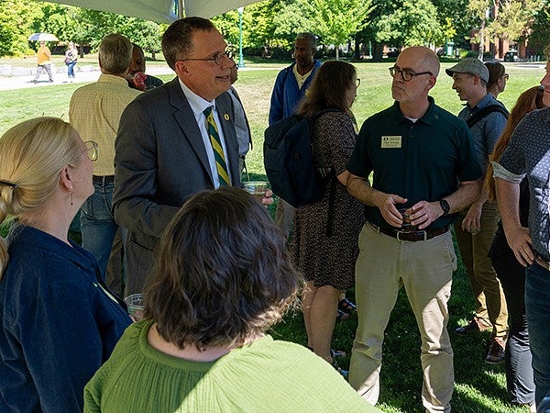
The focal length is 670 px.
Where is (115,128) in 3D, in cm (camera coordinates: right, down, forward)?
(-118, -57, 497)

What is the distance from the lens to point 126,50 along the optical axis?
5.07 metres

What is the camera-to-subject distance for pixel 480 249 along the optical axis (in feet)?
15.1

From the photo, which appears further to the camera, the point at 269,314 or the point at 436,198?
the point at 436,198

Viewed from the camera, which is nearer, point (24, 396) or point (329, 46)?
point (24, 396)

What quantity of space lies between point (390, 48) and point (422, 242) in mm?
57569

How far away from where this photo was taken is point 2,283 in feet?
6.36

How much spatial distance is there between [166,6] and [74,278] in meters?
4.58

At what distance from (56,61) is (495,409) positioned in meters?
48.6

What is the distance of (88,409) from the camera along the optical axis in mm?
1677

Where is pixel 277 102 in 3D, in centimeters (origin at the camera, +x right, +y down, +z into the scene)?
(3, -111, 712)

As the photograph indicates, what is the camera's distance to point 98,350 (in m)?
1.95

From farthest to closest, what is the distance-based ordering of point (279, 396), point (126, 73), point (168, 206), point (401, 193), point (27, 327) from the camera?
point (126, 73) → point (401, 193) → point (168, 206) → point (27, 327) → point (279, 396)

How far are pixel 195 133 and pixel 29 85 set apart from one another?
26.8m

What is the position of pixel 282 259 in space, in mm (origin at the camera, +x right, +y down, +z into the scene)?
(19, 125, 1588)

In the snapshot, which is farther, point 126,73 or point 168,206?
point 126,73

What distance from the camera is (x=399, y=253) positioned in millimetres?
3570

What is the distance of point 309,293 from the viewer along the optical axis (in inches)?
169

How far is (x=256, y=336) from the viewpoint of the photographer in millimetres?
1538

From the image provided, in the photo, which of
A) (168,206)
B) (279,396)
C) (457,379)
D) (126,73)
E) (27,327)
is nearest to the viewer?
(279,396)

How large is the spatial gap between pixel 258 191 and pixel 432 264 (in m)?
1.09

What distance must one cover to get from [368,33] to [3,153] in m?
51.9

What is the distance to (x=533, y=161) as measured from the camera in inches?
116
